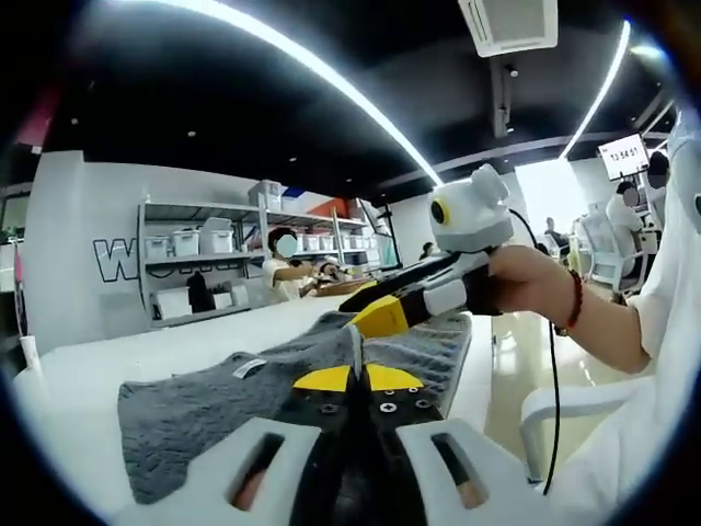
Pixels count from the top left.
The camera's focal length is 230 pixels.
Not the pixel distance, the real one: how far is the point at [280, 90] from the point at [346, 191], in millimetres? Around 3110 mm.
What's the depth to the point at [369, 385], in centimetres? Estimated at 8.7 cm.
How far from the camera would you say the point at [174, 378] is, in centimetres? Somewhere near 23.3 cm.
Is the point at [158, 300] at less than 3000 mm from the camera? Yes.
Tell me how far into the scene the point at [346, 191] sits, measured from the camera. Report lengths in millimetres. Estimated at 4903 mm.
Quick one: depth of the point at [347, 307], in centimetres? Approximately 24.6 cm.
